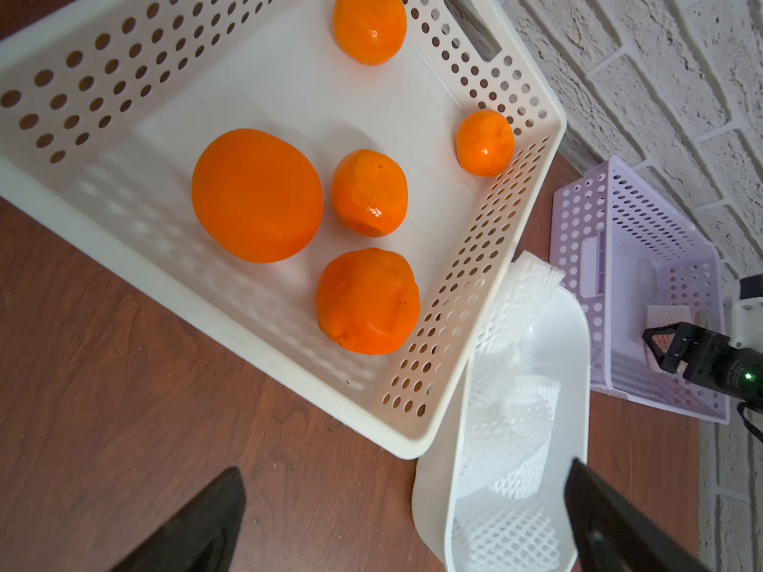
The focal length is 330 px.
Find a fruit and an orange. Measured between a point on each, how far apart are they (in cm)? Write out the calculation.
Fruit: pixel (371, 22), depth ≈ 26.5 cm
Orange: pixel (257, 194), depth ≈ 18.9 cm
Difference across the image ≈ 16.1 cm
Depth difference = 26.5 - 18.9 = 7.6 cm
Distance = sqrt(difference across the image^2 + depth difference^2) = sqrt(16.1^2 + 7.6^2) = 17.8 cm
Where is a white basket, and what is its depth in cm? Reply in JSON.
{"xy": [199, 63], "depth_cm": 22.3}
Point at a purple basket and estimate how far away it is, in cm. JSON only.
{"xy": [636, 257], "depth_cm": 54.6}
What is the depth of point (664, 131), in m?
0.429
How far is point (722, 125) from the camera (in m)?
0.400
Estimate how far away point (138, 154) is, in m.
0.208
